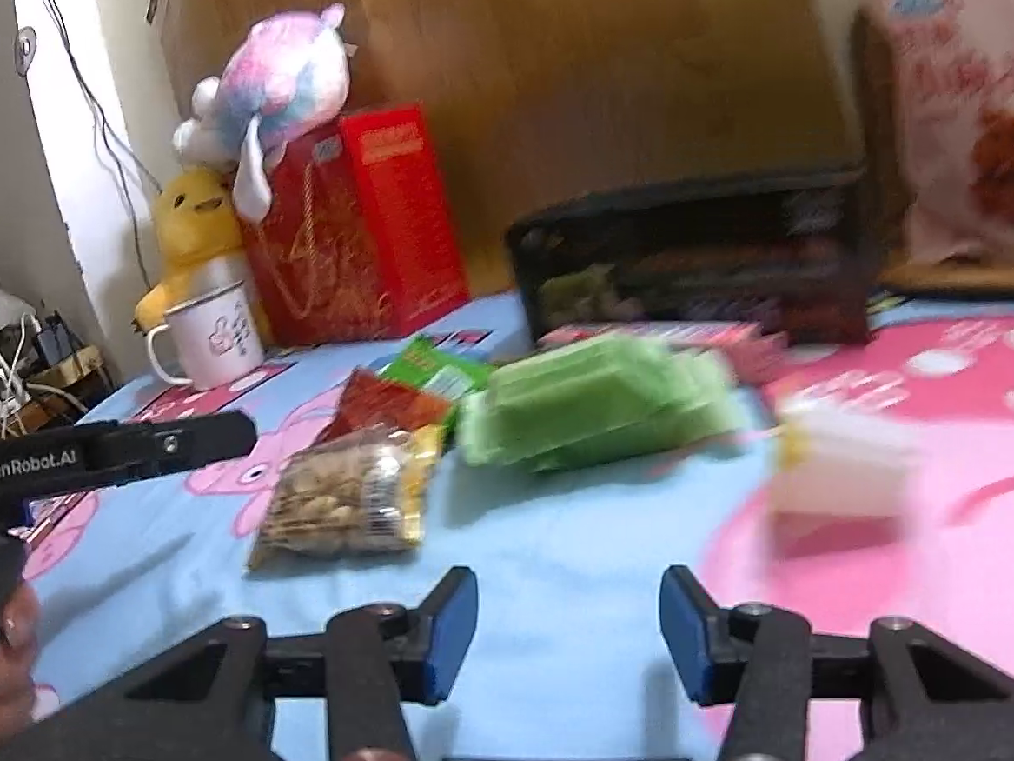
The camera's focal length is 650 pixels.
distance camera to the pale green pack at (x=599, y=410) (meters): 0.240
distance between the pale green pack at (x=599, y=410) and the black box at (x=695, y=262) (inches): 5.1
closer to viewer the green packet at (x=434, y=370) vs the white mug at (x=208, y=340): green packet
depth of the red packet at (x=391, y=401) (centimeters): 29.5
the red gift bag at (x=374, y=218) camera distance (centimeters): 49.0
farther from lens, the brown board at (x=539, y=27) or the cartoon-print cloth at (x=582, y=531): brown board
